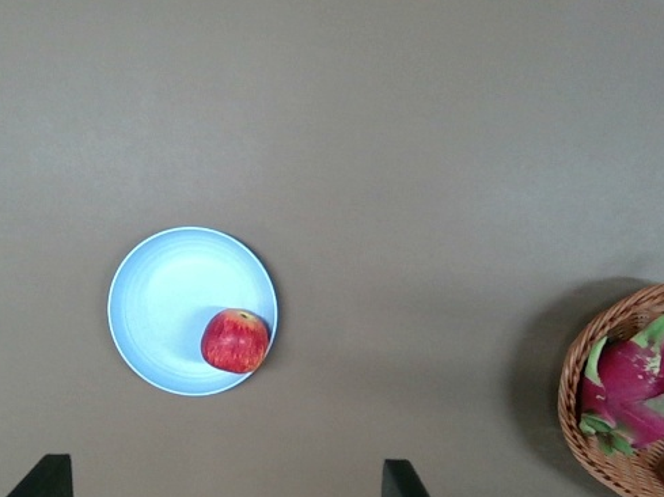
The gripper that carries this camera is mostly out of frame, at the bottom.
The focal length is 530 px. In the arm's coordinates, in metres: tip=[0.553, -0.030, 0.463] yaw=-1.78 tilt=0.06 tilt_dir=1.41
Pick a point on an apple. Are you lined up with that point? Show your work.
Apple: pixel (236, 333)
Spot straight below the gripper: (274, 309)
Error right in the picture ≈ -0.039 m
Error up in the picture ≈ -0.019 m
Picture right, in the arm's axes = (cos(yaw), sin(yaw)) = (cos(-1.78), sin(-1.78)) = (-0.208, -0.978)
Picture up, in the arm's axes = (-sin(yaw), cos(yaw)) = (0.978, -0.208)
Move = error right × picture right + error up × picture up = -0.039 × (-0.208, -0.978) + (-0.019) × (0.978, -0.208) = (-0.010, 0.042) m
Goal = tip + move = (0.553, -0.030) + (-0.010, 0.042) = (0.543, 0.012) m
Distance to move = √((-0.010)² + 0.042²) = 0.043 m
Lined up (within 0.02 m)? 0.043 ≥ 0.02, so no
